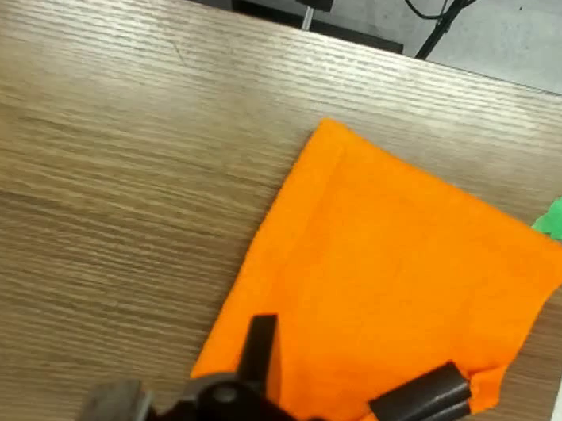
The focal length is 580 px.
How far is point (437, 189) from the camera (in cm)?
32.1
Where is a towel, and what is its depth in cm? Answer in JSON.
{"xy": [404, 277], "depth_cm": 33.0}
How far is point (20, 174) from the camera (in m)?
0.295
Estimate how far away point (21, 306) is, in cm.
30.6
